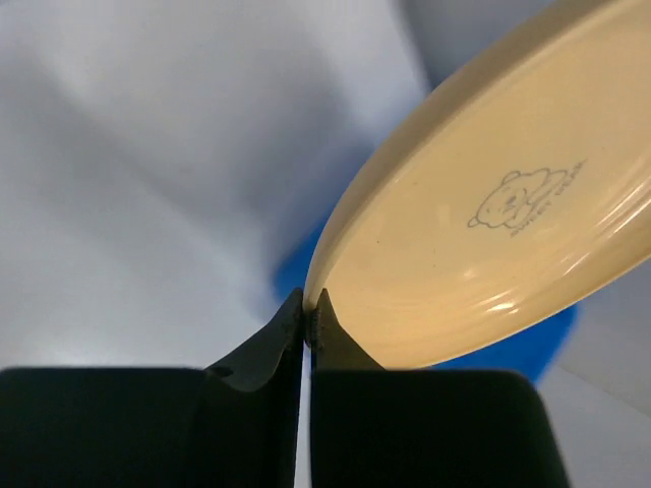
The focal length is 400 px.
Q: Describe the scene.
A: A dark gripper is holding the rim of a glossy yellow-tan dish with a small bear-like drawing on it. Behind the dish is a blurry blue object. The rest of the background is a blurry whitish-grey surface with soft shadows.
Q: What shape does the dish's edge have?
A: Its edge is smoothly curved, looking like part of an oval from this angle.
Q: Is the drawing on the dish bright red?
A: No, it's dark grey.
Q: Distance, the spot at pixel (491, 166) to the yellow-tan plate seen at (489, 234), in centimeters? Digits only.
A: 4.8
